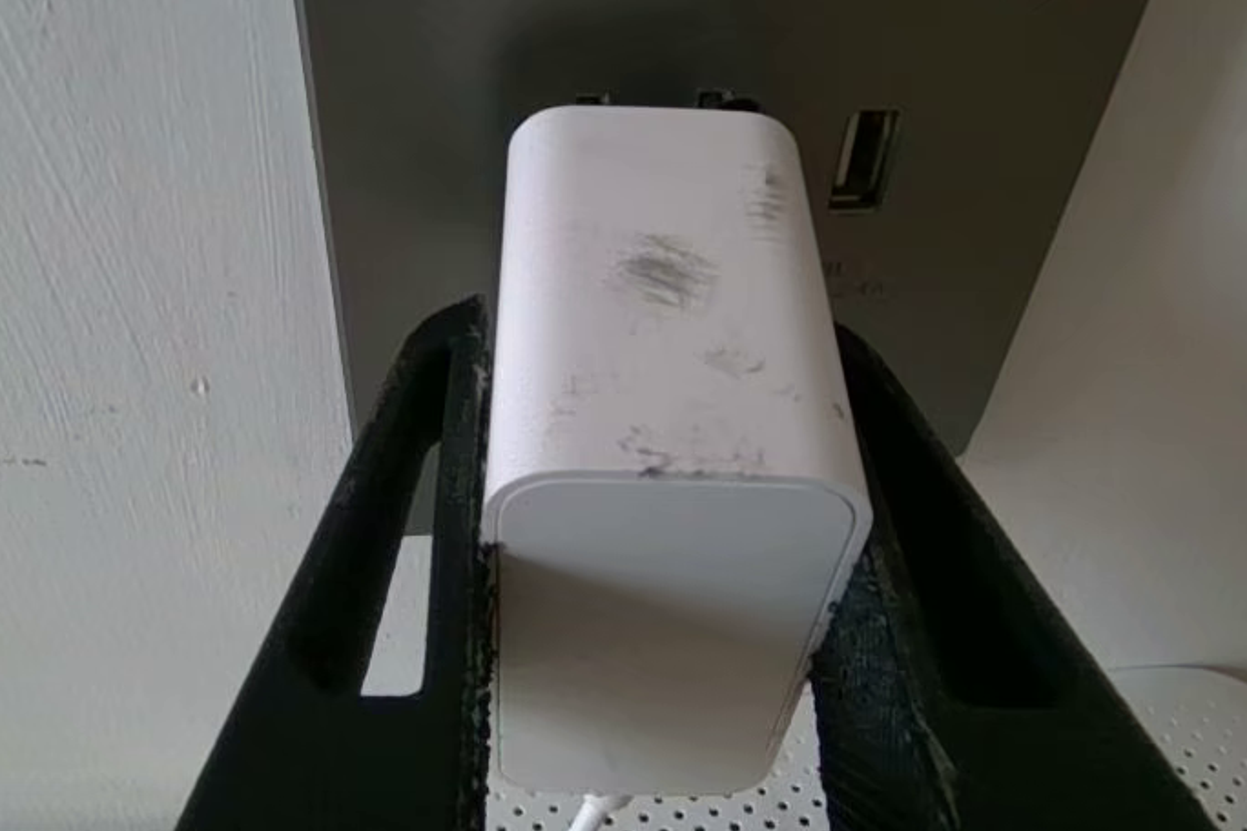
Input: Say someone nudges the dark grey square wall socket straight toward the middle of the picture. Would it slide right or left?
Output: Left.
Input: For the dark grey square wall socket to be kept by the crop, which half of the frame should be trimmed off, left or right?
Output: Left.
